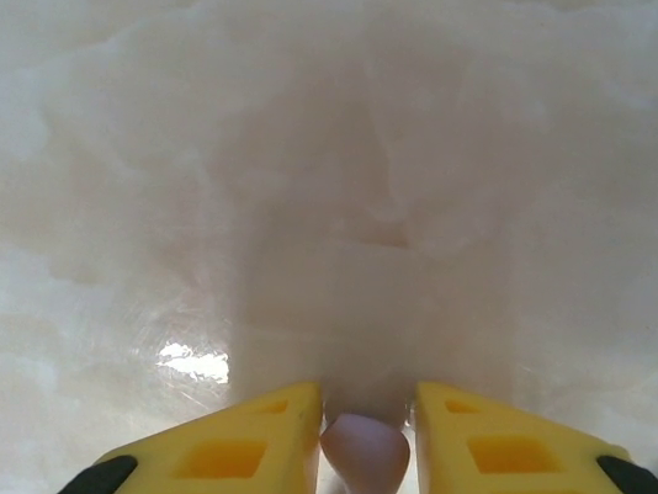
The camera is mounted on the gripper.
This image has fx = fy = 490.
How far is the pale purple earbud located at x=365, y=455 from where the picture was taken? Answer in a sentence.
The depth is 84 mm.
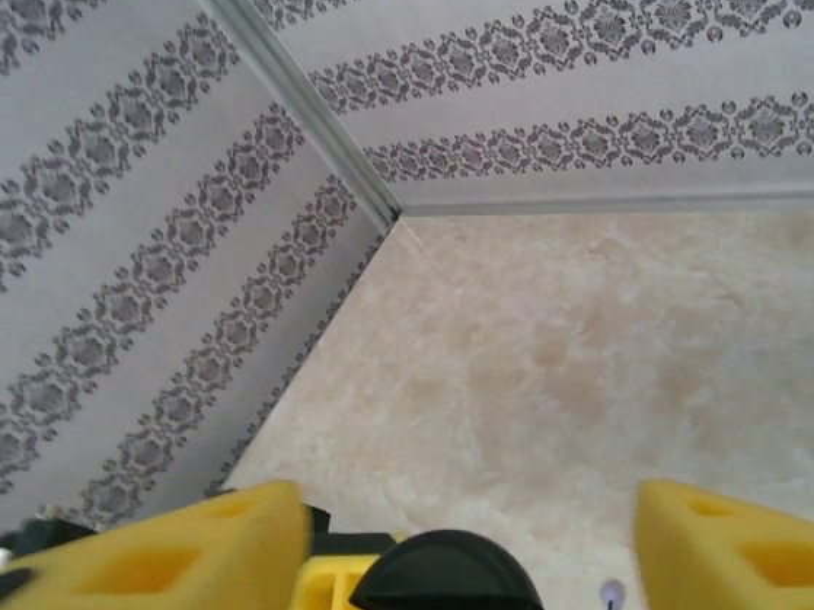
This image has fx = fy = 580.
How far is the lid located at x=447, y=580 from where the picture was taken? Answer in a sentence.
The depth is 129 mm.
